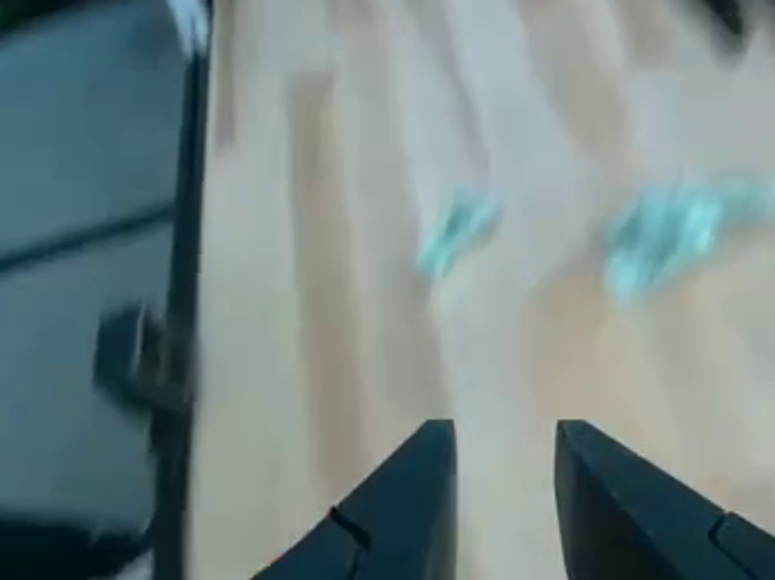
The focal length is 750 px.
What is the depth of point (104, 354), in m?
0.373
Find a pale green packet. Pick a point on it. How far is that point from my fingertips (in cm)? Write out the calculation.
Where the fingertips would meet: pixel (522, 459), depth ≈ 10.9 cm
Pale green packet: pixel (666, 232), depth ≈ 38.4 cm
Forward = object depth - fingertip depth = 38.4 - 10.9 = 27.5 cm
Right of the fingertips ≈ 10.1 cm
Down from the fingertips ≈ -7.0 cm
Distance = √(forward² + right² + down²) = √(27.5² + 10.1² + (-7.0)²) = 30.1 cm
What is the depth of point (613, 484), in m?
0.084
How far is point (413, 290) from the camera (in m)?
0.414
